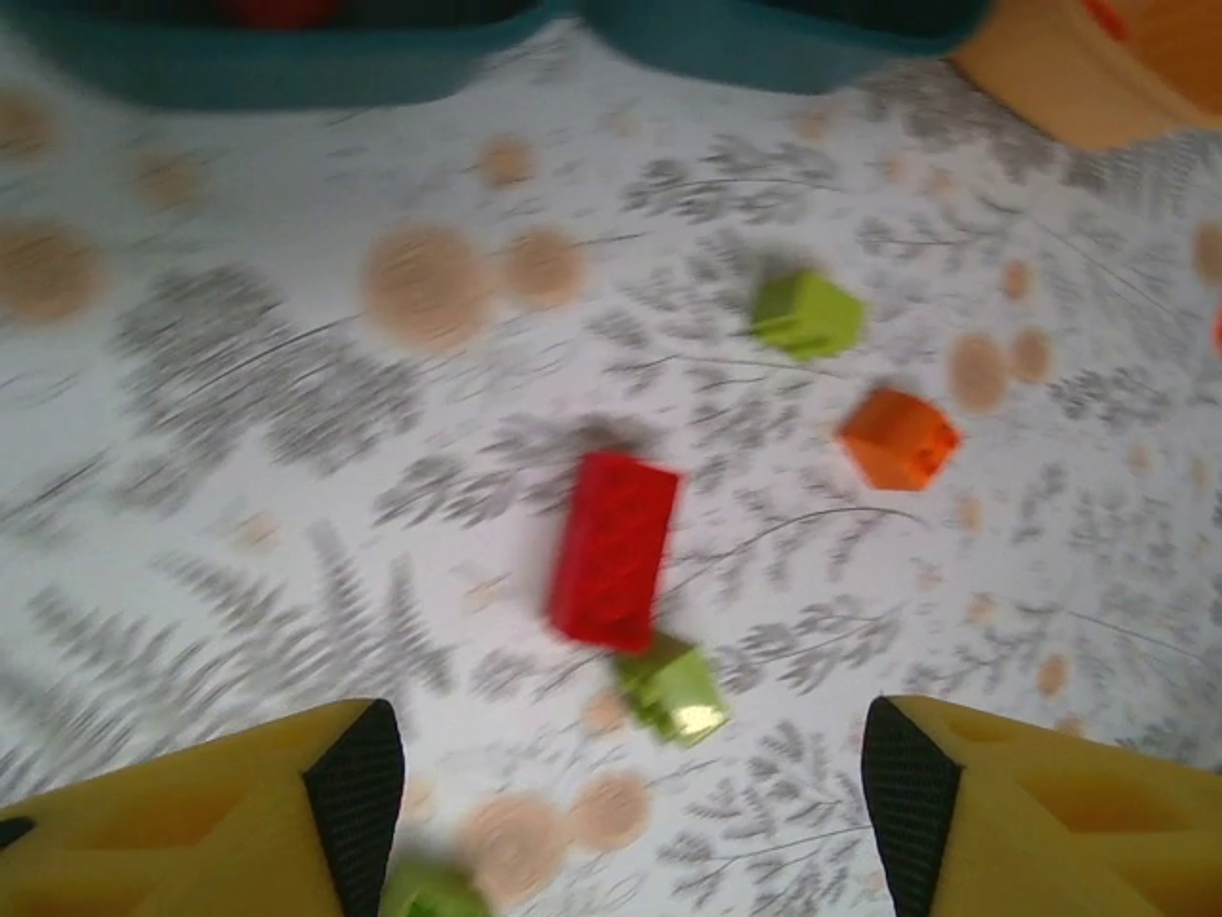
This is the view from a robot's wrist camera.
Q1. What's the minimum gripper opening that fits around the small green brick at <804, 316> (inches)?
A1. I'd say 1.7 in.

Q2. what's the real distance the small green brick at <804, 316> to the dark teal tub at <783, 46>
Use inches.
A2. Just about 3.5 in.

